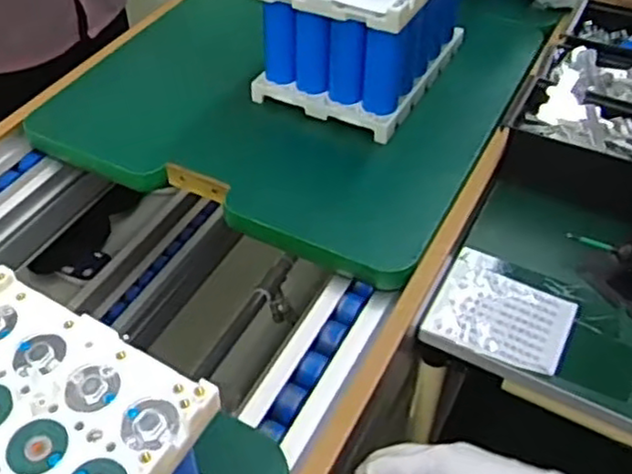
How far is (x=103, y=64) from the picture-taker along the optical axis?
0.94 m

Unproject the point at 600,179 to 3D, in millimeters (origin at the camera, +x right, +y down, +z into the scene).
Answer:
(286, -61, 752)

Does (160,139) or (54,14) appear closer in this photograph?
(160,139)

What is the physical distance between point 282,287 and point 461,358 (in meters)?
0.67

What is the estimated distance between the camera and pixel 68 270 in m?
1.75

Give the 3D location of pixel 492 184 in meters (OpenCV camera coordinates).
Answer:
(0.185, -0.057, 0.775)

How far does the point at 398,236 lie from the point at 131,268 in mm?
596

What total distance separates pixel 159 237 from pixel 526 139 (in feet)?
2.22

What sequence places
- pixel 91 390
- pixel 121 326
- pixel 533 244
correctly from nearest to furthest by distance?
pixel 91 390 → pixel 533 244 → pixel 121 326

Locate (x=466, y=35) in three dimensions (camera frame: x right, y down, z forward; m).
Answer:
(0.203, -0.276, 0.974)

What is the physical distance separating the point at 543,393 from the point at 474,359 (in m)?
0.06

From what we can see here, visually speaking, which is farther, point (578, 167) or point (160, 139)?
point (160, 139)

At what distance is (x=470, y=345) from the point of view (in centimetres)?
66.1

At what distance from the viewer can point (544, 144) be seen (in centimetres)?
76.2

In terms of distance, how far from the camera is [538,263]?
0.73 m

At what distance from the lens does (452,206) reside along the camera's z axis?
2.459ft

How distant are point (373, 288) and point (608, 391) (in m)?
0.21

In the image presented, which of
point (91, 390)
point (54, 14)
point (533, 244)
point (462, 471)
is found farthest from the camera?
point (54, 14)

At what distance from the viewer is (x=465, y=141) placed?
0.81m

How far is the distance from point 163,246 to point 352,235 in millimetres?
542

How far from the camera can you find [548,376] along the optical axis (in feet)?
2.10

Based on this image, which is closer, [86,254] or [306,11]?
[306,11]

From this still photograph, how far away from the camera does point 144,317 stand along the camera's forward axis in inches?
46.90
